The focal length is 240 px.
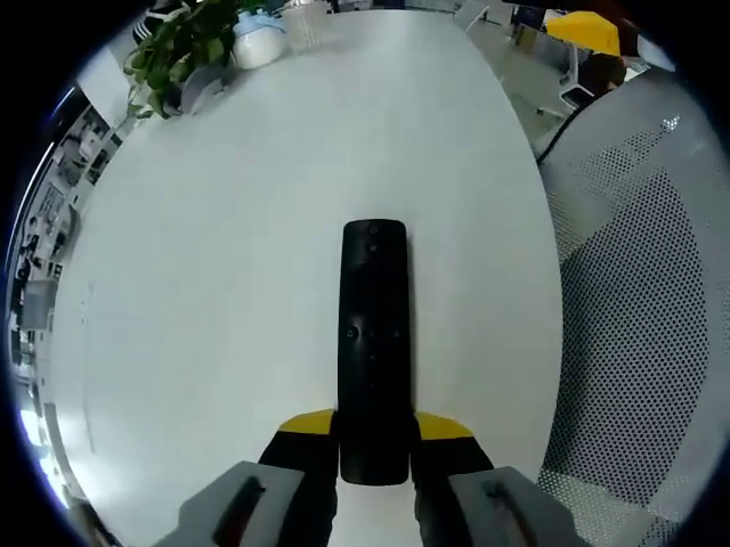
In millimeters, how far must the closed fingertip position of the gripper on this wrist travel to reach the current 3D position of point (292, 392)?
52

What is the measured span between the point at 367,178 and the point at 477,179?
8.8cm

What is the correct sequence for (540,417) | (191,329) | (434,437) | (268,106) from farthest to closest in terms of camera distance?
(268,106)
(191,329)
(540,417)
(434,437)

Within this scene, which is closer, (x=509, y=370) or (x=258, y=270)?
(x=509, y=370)

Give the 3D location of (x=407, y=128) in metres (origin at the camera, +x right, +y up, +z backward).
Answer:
(0.028, 0.154, -0.186)

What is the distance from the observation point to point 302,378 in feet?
0.443

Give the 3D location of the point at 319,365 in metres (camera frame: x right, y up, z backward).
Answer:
(-0.034, -0.043, -0.137)

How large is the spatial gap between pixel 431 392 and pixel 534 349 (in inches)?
2.90

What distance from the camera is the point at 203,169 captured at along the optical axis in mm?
192

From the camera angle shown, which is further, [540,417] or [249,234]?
[249,234]

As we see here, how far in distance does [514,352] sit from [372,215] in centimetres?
13.2

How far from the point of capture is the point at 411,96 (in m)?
0.203

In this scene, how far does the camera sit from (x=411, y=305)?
0.471 feet

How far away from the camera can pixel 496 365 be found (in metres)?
0.130

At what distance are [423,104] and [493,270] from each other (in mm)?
197

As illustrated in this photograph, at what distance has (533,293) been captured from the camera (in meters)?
0.140

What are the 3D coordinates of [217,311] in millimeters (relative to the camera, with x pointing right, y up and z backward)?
(-118, -14, -149)

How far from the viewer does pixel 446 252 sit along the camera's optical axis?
15.1cm

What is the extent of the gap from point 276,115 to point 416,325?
275mm

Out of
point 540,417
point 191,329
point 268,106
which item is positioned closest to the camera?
point 540,417

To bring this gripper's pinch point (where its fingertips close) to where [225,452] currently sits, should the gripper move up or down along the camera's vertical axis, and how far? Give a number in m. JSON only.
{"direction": "down", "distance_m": 0.067}

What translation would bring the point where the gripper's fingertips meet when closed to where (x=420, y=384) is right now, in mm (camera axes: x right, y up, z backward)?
(27, -3, -7)

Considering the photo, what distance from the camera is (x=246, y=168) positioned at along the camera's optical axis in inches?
7.24

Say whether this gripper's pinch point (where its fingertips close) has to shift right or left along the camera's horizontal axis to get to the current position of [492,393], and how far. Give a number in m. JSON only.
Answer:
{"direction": "right", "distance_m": 0.072}

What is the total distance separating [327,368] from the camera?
0.136 metres

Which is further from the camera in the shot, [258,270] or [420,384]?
[258,270]

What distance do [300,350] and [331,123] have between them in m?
0.210
